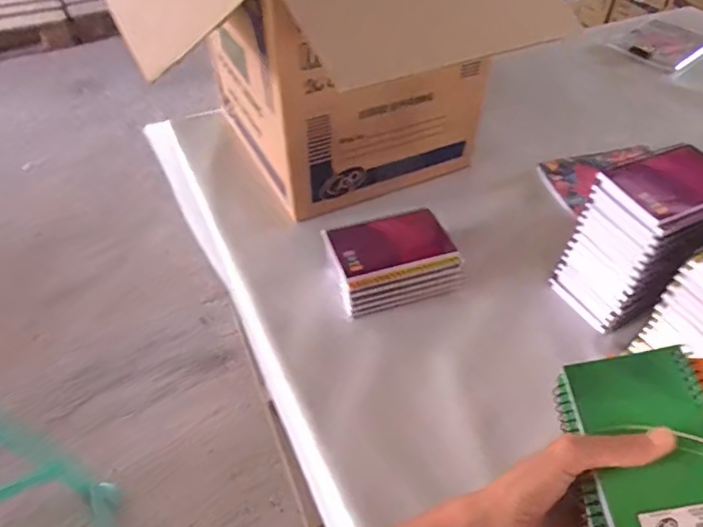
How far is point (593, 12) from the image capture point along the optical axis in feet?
6.631

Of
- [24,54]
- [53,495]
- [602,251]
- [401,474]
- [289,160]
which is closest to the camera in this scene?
[401,474]

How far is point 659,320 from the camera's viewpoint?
1.590ft

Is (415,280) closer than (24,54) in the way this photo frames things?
Yes

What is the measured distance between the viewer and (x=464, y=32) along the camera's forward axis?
558 millimetres

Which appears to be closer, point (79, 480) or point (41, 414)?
point (79, 480)

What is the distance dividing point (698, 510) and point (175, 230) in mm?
1463

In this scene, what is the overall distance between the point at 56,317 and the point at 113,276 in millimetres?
191

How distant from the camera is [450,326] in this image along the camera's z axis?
551 mm

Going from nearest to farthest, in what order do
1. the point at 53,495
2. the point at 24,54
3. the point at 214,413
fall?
1. the point at 53,495
2. the point at 214,413
3. the point at 24,54

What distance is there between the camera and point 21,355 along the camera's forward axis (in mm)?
1525

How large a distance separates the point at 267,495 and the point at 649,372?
1051 millimetres

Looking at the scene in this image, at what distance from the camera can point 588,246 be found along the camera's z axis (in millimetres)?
541

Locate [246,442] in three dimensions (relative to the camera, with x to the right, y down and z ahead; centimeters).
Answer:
(-24.7, 42.4, 127.3)

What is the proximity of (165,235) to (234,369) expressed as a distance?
0.451 metres

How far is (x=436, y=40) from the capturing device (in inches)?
21.72

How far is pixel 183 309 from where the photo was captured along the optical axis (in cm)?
153.3

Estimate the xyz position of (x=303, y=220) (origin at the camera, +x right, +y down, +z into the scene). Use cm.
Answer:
(-5.9, -5.4, 66.5)

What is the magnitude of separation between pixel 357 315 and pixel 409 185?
224mm

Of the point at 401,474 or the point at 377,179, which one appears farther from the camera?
the point at 377,179

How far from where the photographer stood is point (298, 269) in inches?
24.77

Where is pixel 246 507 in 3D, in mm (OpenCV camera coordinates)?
(-230, 539, 1186)

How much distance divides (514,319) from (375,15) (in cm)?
34.2
